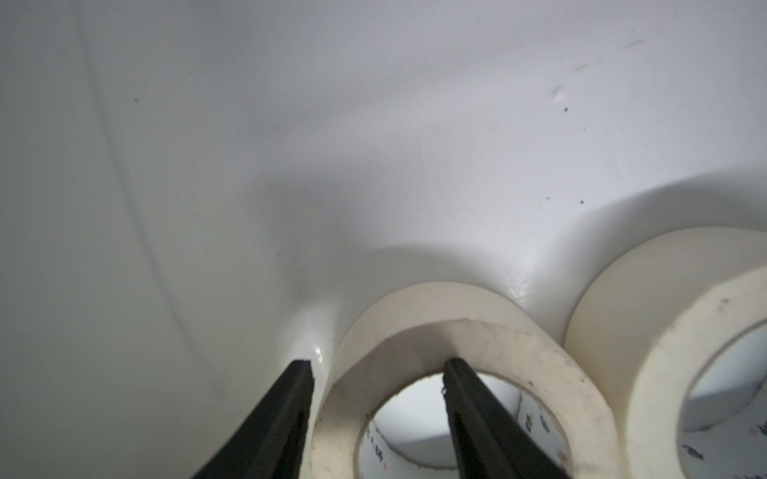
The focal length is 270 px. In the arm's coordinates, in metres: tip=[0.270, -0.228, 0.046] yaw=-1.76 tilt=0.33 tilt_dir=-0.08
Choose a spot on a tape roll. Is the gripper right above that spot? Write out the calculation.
Tape roll: pixel (435, 321)
Going straight down, the gripper lands at: (378, 376)
Error right in the picture ≈ 0.019 m
Error up in the picture ≈ 0.021 m
Picture right, in the arm's axes = (cos(yaw), sin(yaw)) = (cos(-1.76), sin(-1.76)) = (-0.188, -0.982)
Picture up, in the arm's axes = (-sin(yaw), cos(yaw)) = (0.982, -0.188)
Move = error right · picture right + error up · picture up = 0.019 · (-0.188, -0.982) + 0.021 · (0.982, -0.188) = (0.017, -0.023) m
New position = tip + move = (0.270, -0.228) + (0.017, -0.023) = (0.287, -0.251) m
Length of the move = √(0.017² + (-0.023)²) = 0.029 m
Lined up (within 0.02 m)? 0.029 ≥ 0.02, so no
